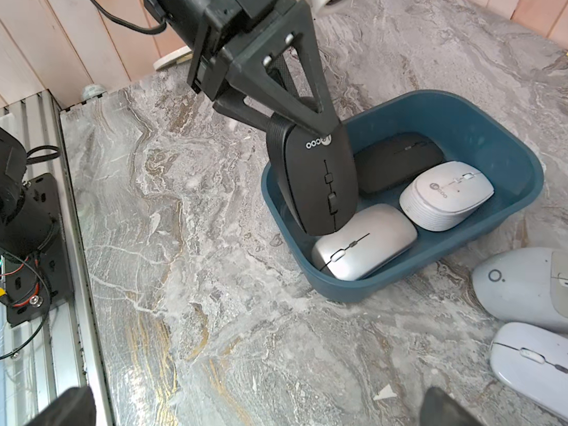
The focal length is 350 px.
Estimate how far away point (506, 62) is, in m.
0.499
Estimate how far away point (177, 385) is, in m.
0.322
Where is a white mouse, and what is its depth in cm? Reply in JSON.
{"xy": [561, 373], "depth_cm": 26.5}
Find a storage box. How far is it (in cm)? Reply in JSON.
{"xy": [440, 115], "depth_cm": 39.4}
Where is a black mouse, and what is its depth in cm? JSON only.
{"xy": [312, 162], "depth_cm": 24.6}
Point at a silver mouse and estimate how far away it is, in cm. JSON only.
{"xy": [350, 253], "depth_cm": 34.0}
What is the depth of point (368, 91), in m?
0.508
